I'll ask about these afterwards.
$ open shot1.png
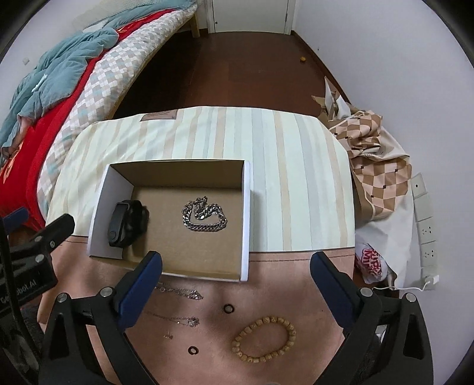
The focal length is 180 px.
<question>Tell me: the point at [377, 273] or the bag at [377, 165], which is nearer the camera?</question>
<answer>The point at [377, 273]</answer>
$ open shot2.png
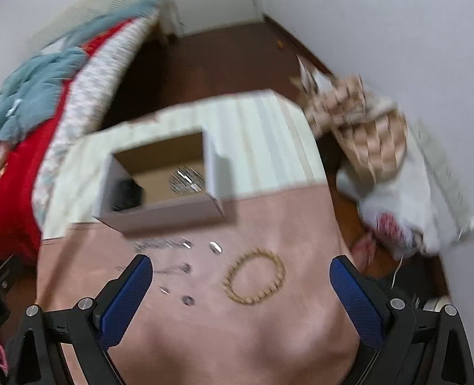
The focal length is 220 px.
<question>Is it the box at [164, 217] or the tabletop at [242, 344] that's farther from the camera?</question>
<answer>The box</answer>
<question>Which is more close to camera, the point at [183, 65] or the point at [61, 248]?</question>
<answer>The point at [61, 248]</answer>
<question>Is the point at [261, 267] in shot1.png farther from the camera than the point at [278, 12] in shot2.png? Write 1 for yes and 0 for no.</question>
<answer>0</answer>
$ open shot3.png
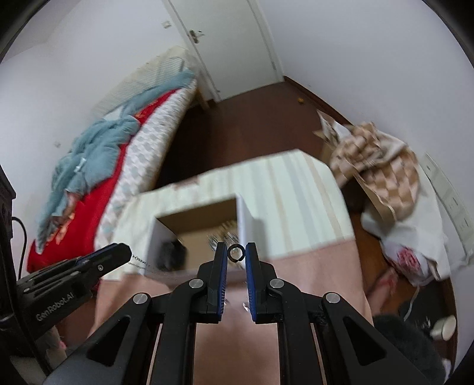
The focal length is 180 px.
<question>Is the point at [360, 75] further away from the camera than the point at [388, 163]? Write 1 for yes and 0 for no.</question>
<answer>1</answer>
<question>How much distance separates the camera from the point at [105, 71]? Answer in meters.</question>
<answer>1.413 metres</answer>
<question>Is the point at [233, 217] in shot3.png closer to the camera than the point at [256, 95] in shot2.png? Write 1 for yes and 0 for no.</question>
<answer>1</answer>
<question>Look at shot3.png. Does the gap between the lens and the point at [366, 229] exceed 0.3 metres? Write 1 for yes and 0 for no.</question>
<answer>1</answer>
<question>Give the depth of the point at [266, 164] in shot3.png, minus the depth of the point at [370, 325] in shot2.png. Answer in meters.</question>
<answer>0.349 metres</answer>
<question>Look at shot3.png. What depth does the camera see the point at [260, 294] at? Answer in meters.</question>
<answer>0.070 metres</answer>
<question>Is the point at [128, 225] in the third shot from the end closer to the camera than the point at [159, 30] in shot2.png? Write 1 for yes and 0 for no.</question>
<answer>1</answer>
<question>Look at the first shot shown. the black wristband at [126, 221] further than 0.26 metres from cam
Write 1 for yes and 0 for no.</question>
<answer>0</answer>
